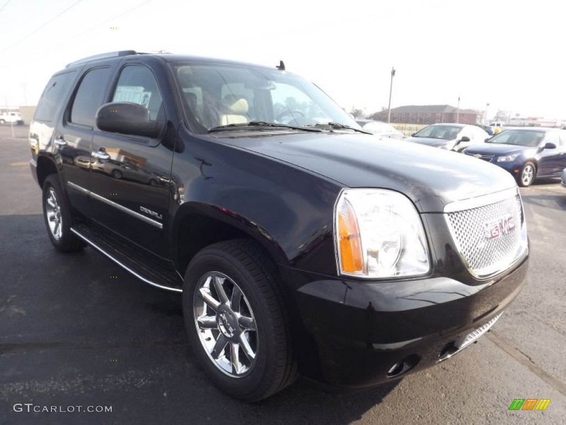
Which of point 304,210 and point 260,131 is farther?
point 260,131

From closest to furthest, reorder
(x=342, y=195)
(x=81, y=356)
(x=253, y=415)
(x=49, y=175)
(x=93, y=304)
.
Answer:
(x=342, y=195) < (x=253, y=415) < (x=81, y=356) < (x=93, y=304) < (x=49, y=175)

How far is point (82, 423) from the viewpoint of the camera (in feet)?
7.25

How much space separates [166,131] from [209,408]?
166cm

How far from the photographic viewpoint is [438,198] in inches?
80.2

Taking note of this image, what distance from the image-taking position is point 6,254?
4.73m

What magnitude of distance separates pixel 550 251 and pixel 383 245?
4.56 m

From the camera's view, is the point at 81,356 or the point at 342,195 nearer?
the point at 342,195

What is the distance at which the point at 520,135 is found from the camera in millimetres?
12398

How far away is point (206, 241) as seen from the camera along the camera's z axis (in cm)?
272

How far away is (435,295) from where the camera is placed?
189cm

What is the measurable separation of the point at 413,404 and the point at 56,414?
1894 millimetres

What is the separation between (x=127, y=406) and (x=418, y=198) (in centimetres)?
184

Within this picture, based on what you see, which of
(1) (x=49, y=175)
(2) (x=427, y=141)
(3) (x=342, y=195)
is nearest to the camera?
(3) (x=342, y=195)

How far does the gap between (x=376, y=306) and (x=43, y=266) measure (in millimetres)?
3782

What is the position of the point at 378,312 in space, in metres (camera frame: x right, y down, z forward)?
(0.39, 0.41, 1.80)

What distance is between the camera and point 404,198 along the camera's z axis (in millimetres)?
1994

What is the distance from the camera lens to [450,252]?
1982 millimetres

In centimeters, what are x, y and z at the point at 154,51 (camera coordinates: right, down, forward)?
(-103, -129, 354)

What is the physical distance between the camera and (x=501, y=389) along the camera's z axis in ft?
8.52

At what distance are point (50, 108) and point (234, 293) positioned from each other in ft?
11.8

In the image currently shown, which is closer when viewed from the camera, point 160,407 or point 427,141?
point 160,407

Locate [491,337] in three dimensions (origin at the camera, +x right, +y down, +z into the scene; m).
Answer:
(1.53, 0.91, 3.23)
